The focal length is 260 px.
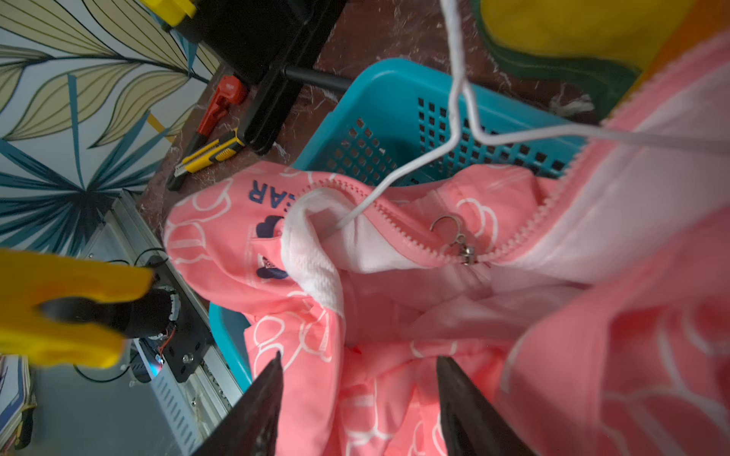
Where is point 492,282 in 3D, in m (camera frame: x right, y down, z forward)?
(0.086, 0.035, 0.165)

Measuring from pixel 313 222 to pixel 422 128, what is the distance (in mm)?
155

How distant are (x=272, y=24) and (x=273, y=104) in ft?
0.429

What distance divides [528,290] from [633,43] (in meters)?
0.167

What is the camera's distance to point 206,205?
144 millimetres

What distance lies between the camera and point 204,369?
0.347 m

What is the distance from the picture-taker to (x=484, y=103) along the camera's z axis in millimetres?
169

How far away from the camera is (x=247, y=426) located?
0.066m

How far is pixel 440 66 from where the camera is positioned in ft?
1.019

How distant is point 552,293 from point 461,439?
0.095 m

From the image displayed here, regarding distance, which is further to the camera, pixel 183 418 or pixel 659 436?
pixel 183 418

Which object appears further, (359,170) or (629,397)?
(359,170)

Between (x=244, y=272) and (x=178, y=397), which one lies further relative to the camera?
(x=178, y=397)

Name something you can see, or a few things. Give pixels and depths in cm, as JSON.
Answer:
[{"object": "basket", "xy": [386, 98], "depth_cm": 22.5}, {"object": "pink jacket", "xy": [435, 315], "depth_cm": 17.1}]

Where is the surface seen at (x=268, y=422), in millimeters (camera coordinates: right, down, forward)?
(-28, 58, 81)

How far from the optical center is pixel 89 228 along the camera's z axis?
0.534 meters

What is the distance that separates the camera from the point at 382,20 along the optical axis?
36.3 centimetres

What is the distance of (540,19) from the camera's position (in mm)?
181
